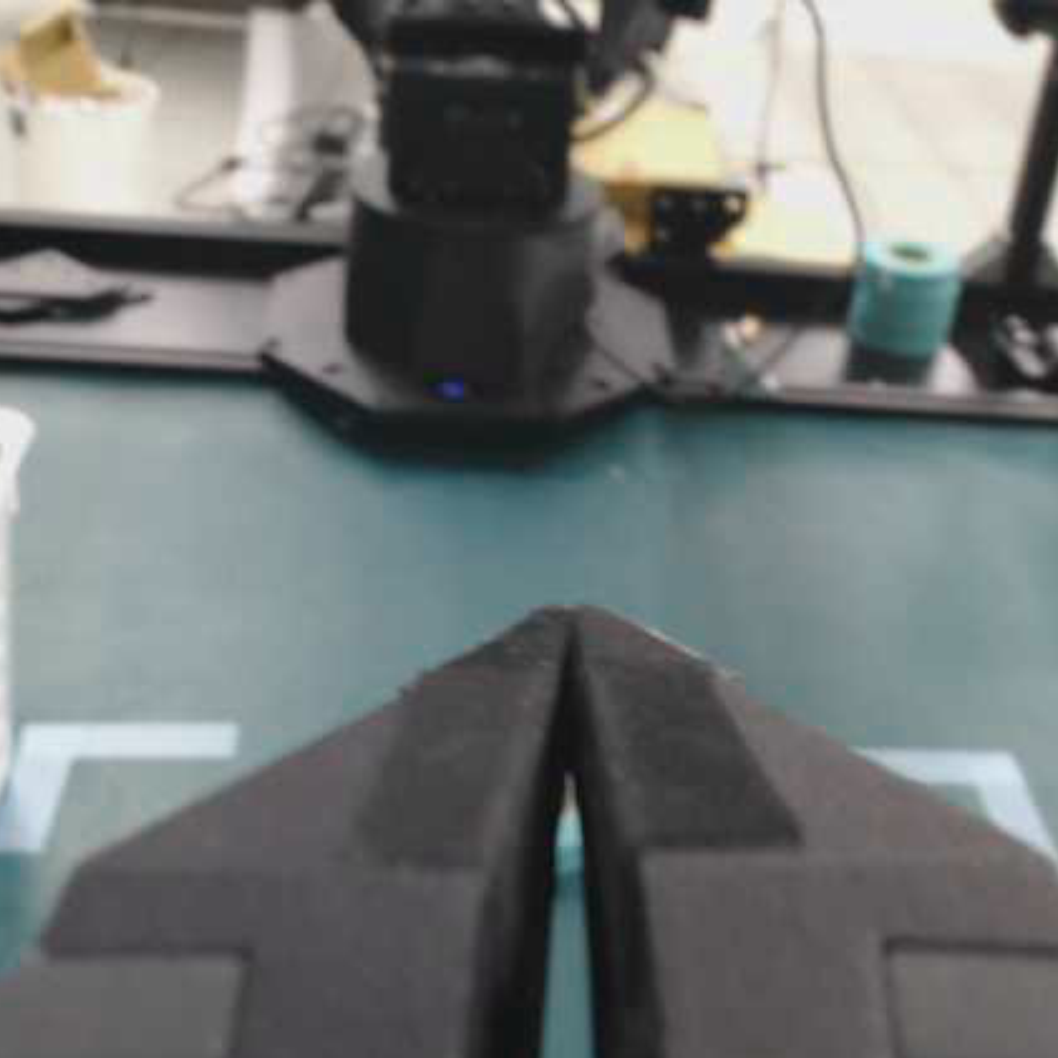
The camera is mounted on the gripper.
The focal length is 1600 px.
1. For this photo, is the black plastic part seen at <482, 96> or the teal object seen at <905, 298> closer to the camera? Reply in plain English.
Should be the black plastic part.
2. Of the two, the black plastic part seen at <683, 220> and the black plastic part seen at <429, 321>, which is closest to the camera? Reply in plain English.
The black plastic part seen at <429, 321> is closer.
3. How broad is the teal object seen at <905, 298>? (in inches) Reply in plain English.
2.1 inches wide.
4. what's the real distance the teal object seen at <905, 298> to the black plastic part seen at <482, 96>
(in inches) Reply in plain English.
~10.4 inches
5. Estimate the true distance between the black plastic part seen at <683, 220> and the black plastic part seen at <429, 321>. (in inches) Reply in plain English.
About 10.8 inches.
